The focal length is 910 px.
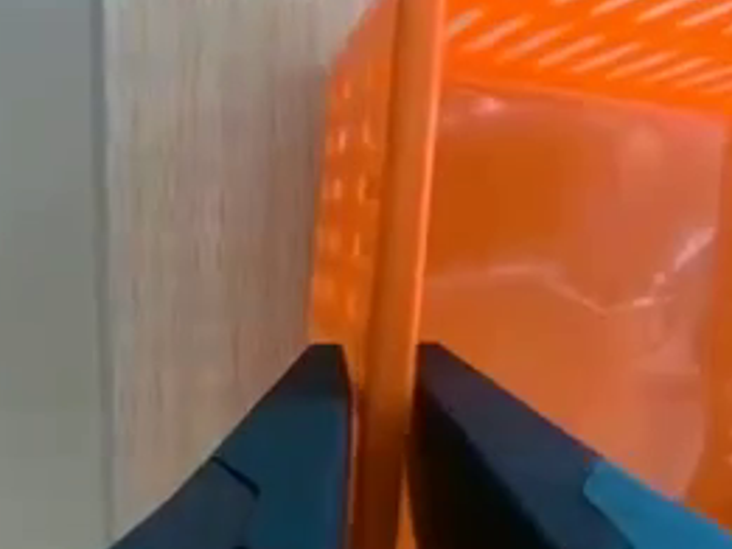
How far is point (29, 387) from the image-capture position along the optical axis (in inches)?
10.41

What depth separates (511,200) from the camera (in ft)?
0.645

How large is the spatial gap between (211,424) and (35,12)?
14.1 centimetres

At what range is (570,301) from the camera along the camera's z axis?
20.2 centimetres

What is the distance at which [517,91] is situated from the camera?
0.630 ft

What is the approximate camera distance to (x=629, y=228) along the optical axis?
8.14 inches

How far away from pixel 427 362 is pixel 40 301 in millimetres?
193

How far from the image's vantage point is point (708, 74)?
177 millimetres

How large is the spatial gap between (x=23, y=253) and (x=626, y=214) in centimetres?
16.7

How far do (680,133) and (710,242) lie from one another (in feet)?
0.089

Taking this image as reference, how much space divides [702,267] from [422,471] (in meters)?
0.140

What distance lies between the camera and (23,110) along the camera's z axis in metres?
0.255

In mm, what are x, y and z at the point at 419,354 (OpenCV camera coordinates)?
(6, 9, 104)

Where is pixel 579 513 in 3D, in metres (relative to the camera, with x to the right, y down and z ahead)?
(0.016, 0.018, 0.069)

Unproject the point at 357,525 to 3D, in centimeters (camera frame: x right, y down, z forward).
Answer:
(-0.1, 2.5, 9.2)

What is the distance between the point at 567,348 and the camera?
0.670ft

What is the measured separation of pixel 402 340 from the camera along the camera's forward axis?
94 millimetres
